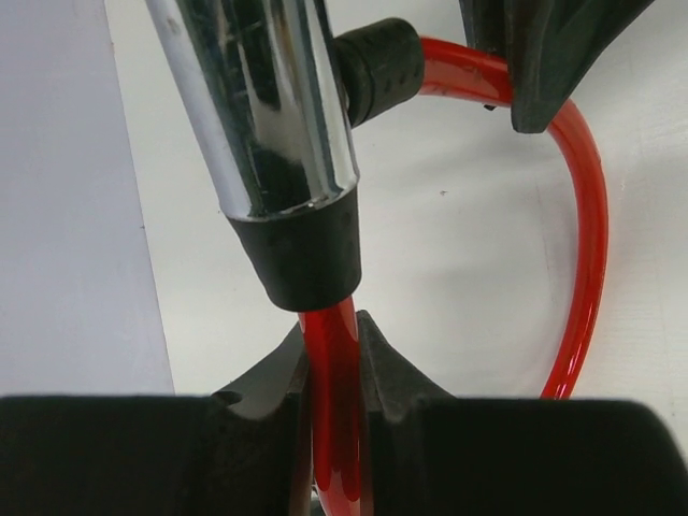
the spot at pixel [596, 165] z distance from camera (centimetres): 18.6
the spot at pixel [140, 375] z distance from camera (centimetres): 49.7
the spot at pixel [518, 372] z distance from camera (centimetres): 24.4
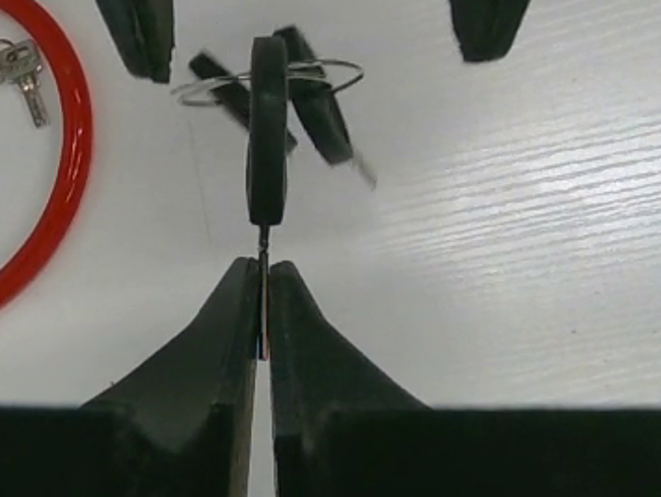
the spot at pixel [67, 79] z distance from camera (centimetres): 30.0
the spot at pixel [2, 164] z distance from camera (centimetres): 31.2
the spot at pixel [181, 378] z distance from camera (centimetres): 8.7
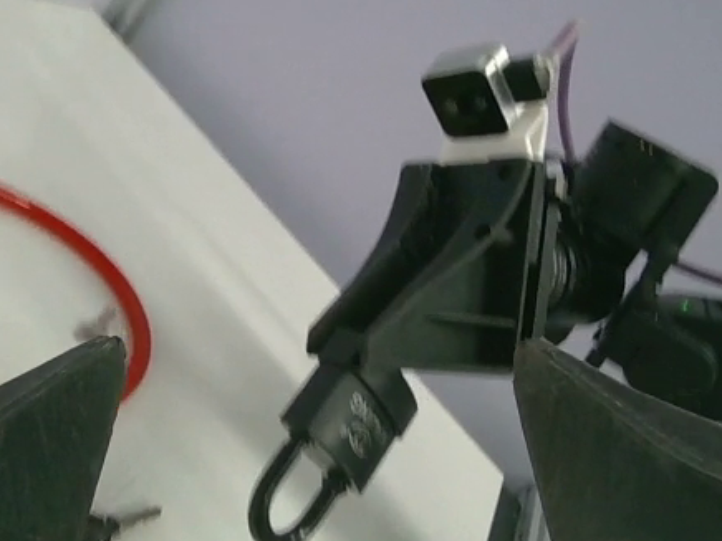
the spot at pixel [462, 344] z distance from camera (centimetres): 28.7
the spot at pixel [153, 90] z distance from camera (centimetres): 70.7
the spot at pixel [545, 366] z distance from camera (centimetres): 13.2
